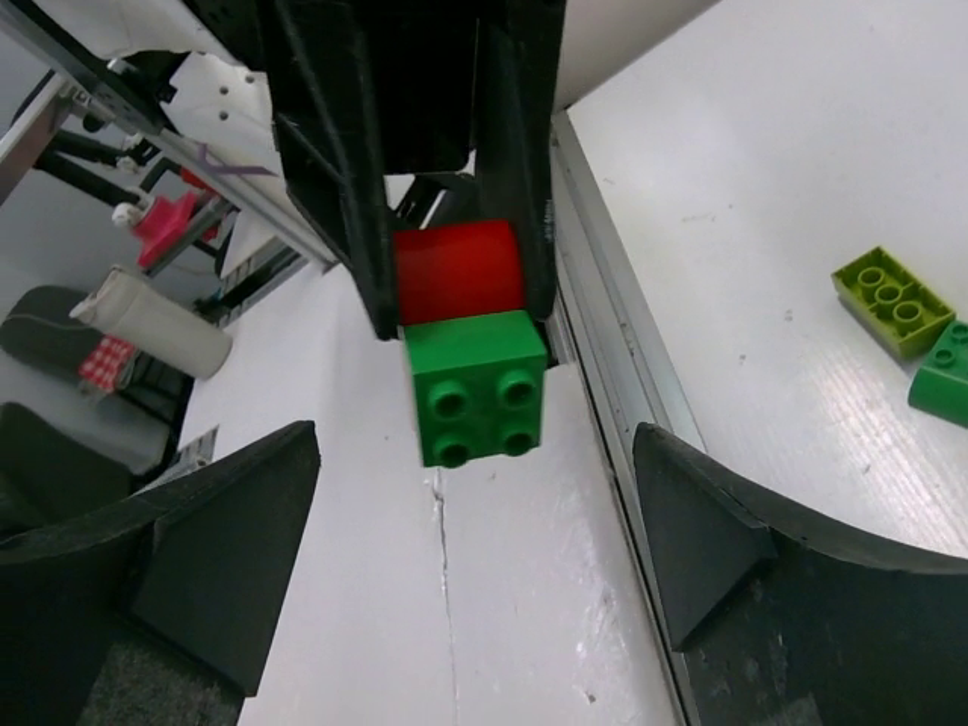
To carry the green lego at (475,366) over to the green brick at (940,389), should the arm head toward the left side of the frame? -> No
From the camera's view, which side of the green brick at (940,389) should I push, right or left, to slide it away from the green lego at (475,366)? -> Left
